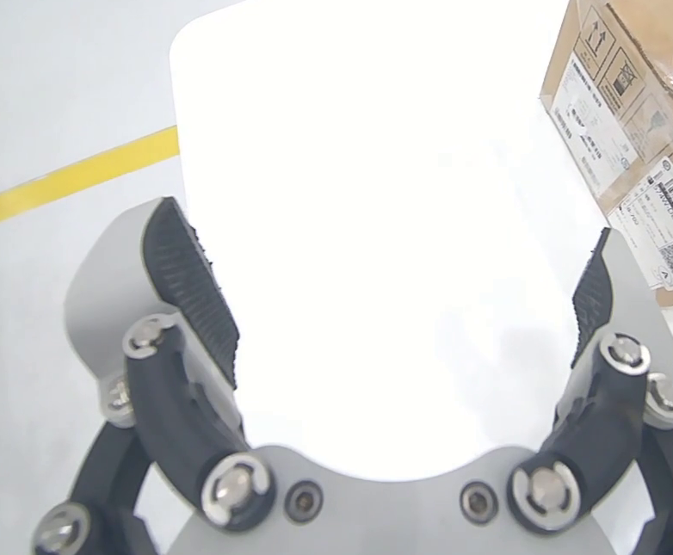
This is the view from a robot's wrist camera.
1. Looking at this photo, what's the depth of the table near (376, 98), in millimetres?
Roughly 429mm.
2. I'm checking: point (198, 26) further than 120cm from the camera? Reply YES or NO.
NO.
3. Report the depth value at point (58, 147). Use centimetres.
It's roughly 135.6cm from the lens.
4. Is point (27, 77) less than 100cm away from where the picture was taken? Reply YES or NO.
NO.
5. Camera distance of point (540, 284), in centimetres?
Around 36.2cm.
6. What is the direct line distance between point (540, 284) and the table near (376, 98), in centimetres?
Best guess: 25.9cm.
